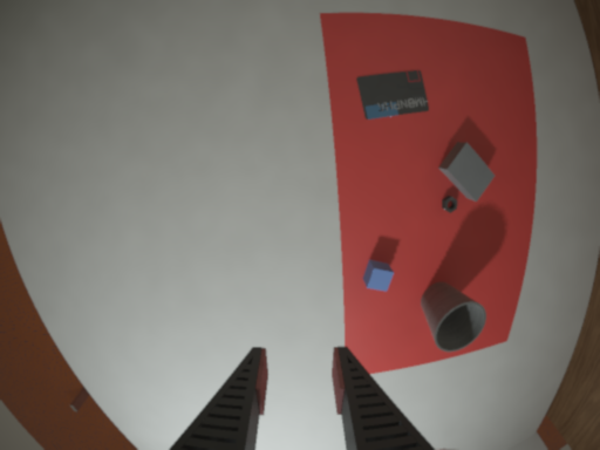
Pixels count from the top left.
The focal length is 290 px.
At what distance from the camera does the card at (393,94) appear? about 31.1cm
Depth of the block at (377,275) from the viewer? about 34.5cm
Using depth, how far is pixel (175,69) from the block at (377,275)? about 36.3cm
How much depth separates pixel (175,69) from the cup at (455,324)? about 5.5cm
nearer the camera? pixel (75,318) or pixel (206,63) pixel (206,63)
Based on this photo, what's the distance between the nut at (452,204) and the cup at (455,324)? about 17.1cm
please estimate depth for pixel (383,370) about 42.5cm
